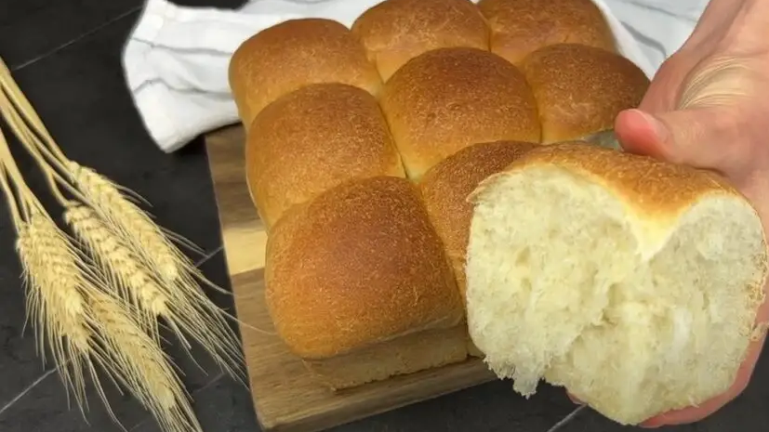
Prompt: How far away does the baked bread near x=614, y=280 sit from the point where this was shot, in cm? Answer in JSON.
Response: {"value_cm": 35.5}

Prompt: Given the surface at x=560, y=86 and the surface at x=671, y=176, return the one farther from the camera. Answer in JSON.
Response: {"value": "surface at x=560, y=86"}

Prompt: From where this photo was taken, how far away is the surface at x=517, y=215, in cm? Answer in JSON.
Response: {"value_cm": 37.0}

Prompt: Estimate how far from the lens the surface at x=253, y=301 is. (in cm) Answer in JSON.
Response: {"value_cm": 47.2}

